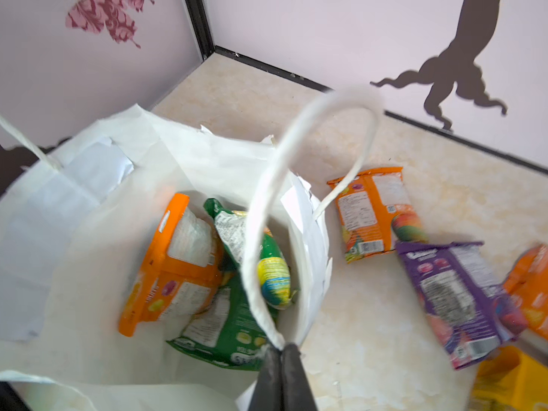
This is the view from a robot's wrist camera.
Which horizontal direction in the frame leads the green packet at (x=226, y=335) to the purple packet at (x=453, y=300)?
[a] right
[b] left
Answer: a
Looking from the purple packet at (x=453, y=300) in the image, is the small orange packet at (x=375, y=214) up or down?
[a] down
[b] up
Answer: b
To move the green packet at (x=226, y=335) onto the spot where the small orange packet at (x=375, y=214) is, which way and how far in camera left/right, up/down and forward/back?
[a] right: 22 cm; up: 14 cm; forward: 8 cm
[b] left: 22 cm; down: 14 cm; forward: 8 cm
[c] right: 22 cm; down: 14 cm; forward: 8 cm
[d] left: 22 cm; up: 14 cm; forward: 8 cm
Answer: a
